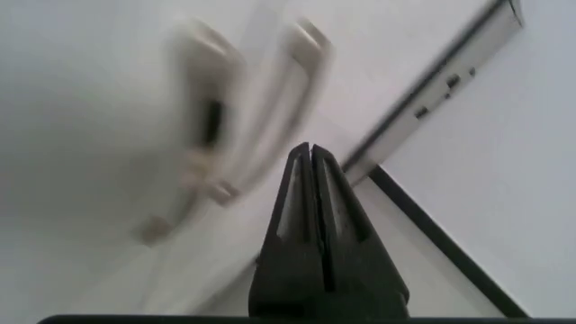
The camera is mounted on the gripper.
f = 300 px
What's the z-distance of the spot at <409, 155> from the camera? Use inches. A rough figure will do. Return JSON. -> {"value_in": 43}
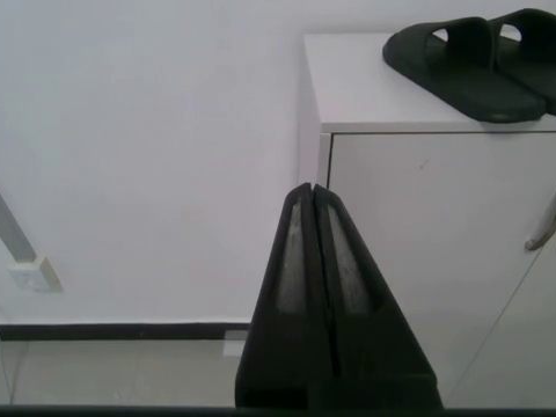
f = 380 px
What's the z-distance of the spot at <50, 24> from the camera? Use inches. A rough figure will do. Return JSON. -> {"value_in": 18}
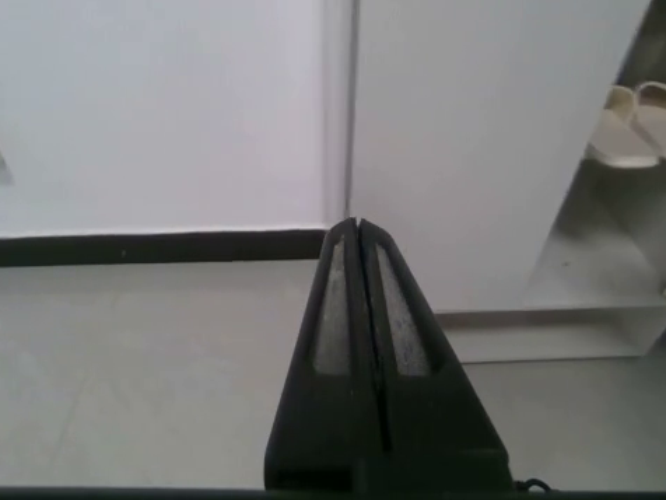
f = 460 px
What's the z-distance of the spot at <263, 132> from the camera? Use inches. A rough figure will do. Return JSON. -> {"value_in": 26}
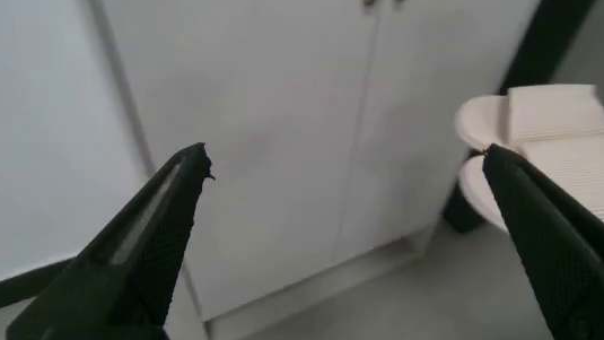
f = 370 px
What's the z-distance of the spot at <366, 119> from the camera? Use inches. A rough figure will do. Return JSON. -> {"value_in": 15}
